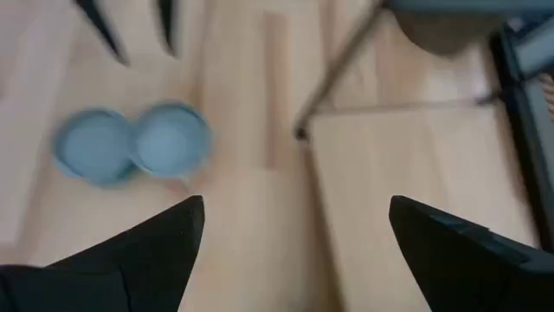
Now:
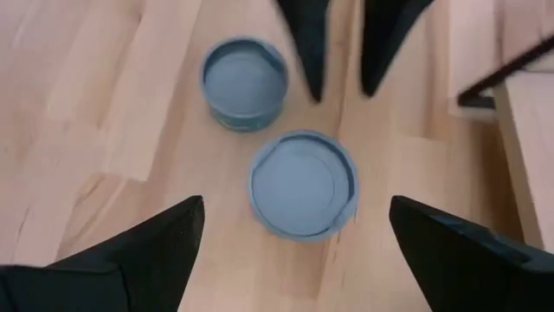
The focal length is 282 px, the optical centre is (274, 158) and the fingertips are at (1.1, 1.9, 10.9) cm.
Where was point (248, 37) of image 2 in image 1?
[96, 108]
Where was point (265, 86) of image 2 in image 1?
[117, 145]
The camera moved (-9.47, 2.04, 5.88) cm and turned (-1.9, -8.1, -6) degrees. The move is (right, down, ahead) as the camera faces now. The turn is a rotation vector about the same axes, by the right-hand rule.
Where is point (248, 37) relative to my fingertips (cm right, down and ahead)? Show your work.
In image 1: (96, 108)
Lens distortion: small
Without the rotation = (96, 108) rotated by (1.9, 8.1, 6) degrees = (152, 87)
Parallax in x = 152 − 248 = -96 px
Pixels from centre = 152 − 274 = -122 px
Depth = (focal length × move right − pixels from centre × move ahead) / parallax = (282 × (-9.47) − (-122) × 5.88) / (-96) = (-2670.54 − (-717.36)) / (-96) = -1953.18 / (-96) = 20.3 cm
Right of the camera = (x − centre x) × depth / focal length = (248 − 274) × 20.3 / 282 = -1.9 cm
Down from the camera = (y − centre y) × depth / focal length = (37 − 158) × 20.3 / 282 = -8.7 cm
Offset = (right, down, depth) − fingertips = (-1.9, -8.7, 20.3) − (1.1, 1.9, 10.9) = (-3.0, -10.6, 9.4) cm
Between the fingers? no
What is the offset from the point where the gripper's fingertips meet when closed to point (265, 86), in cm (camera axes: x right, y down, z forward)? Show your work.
In image 1: (117, 145)
Lens distortion: small
Without the rotation = (117, 145) rotated by (1.9, 8.1, 6) degrees = (168, 123)
Parallax in x = 168 − 265 = -97 px
Pixels from centre = 168 − 274 = -106 px
Depth = (focal length × move right − pixels from centre × move ahead) / parallax = (282 × (-9.47) − (-106) × 5.88) / (-97) = (-2670.54 − (-623.28)) / (-97) = -2047.26 / (-97) = 21.1 cm
Right of the camera = (x − centre x) × depth / focal length = (265 − 274) × 21.1 / 282 = -0.7 cm
Down from the camera = (y − centre y) × depth / focal length = (86 − 158) × 21.1 / 282 = -5.4 cm
Offset = (right, down, depth) − fingertips = (-0.7, -5.4, 21.1) − (1.1, 1.9, 10.9) = (-1.8, -7.3, 10.2) cm
Between the fingers? no
